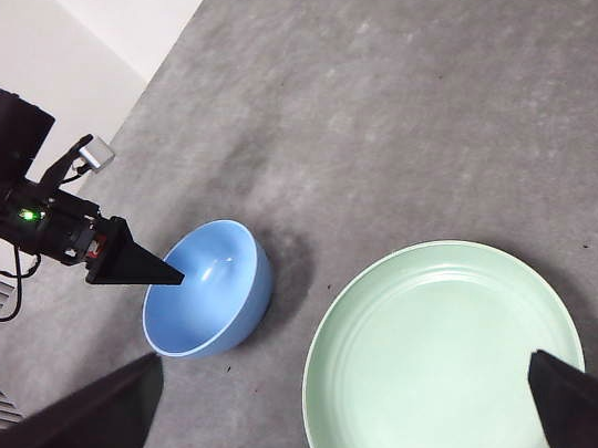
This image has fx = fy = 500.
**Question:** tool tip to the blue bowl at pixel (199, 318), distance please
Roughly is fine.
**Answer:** 16 in

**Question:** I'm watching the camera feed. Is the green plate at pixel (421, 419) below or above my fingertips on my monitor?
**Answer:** below

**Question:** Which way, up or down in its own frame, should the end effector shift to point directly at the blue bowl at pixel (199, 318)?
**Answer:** down

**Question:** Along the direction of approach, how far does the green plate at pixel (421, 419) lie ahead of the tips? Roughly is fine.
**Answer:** 7 in

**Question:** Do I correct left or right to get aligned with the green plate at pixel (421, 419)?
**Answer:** right

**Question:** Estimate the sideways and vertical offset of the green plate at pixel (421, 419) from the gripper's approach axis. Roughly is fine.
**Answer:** 2 in right; 6 in down

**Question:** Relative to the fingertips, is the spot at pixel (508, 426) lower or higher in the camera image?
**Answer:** lower

